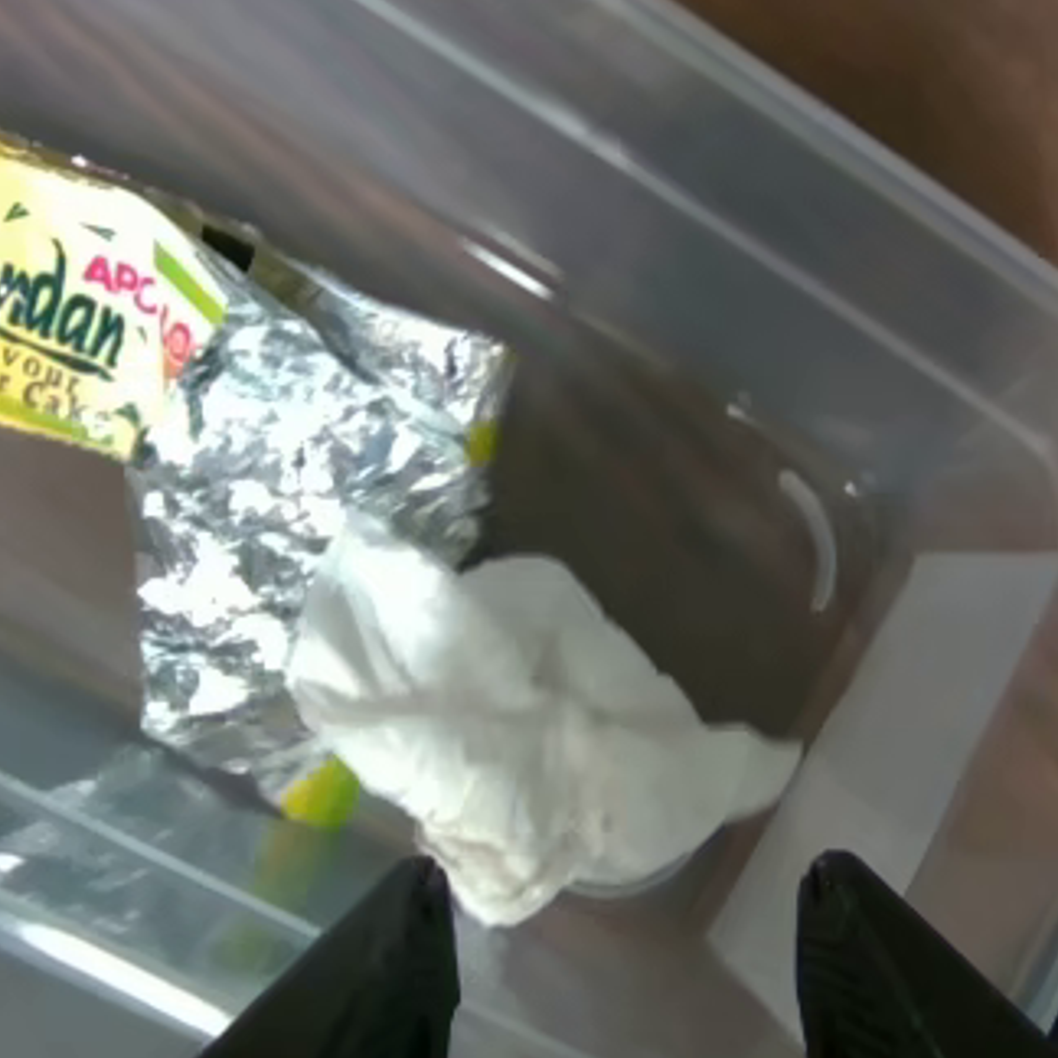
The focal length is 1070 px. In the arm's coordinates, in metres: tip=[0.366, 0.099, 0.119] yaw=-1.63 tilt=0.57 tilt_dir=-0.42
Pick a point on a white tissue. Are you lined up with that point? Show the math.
White tissue: at (615, 772)
Spot straight below the gripper: (488, 739)
Offset right in the picture ≈ 0.019 m
Offset up in the picture ≈ -0.003 m
Picture right, in the arm's axes = (cos(yaw), sin(yaw)) = (cos(-1.63), sin(-1.63)) = (-0.059, -0.998)
Picture up, in the arm's axes = (-sin(yaw), cos(yaw)) = (0.998, -0.059)
Move = offset right · picture right + offset up · picture up = 0.019 · (-0.059, -0.998) + (-0.003) · (0.998, -0.059) = (-0.004, -0.019) m
Goal = tip + move = (0.366, 0.099) + (-0.004, -0.019) = (0.362, 0.080) m
Distance to move = √((-0.004)² + (-0.019)²) = 0.019 m
Lined up (within 0.02 m)? 0.019 < 0.02, so yes
